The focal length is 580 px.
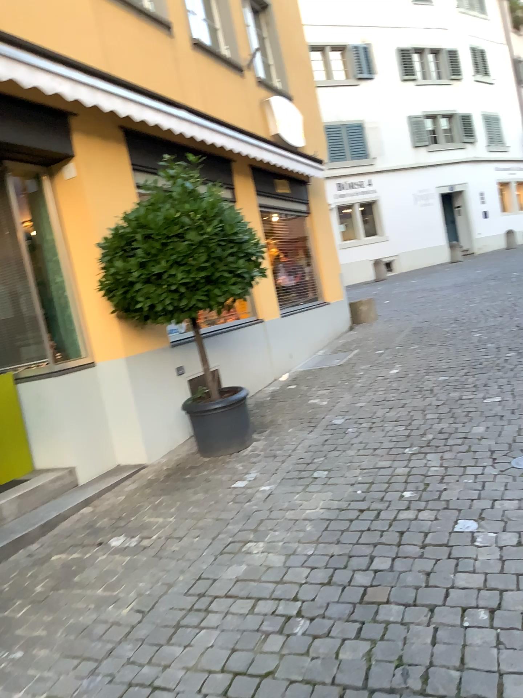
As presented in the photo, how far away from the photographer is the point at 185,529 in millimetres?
3389

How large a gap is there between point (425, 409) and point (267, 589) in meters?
2.49

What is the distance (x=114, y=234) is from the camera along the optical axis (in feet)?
14.4

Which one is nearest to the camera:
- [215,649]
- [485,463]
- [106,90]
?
[215,649]

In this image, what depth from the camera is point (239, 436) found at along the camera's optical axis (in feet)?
15.4

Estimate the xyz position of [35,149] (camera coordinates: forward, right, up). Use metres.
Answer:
(4.26, -1.64, 1.40)

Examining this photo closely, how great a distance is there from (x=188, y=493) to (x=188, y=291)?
141cm

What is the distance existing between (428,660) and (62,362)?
3.59 m

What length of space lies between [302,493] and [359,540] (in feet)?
2.51

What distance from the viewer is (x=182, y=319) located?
174 inches

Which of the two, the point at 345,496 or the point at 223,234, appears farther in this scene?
the point at 223,234

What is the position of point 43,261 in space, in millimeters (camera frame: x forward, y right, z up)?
(4594, -1709, 627)

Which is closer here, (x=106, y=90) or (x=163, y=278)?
(x=163, y=278)

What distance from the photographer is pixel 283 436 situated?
4781 millimetres

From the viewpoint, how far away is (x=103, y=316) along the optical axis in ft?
15.5

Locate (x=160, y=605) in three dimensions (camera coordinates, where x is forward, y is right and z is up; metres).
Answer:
(2.62, -0.45, -1.19)

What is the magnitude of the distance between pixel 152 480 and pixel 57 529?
83 centimetres

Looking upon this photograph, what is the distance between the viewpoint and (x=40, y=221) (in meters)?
4.61

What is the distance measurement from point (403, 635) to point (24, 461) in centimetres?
347

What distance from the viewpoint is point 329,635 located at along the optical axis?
217cm

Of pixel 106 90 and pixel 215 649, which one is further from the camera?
pixel 106 90

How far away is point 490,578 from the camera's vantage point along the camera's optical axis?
228cm

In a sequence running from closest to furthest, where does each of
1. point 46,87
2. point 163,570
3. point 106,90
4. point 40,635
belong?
1. point 40,635
2. point 163,570
3. point 46,87
4. point 106,90
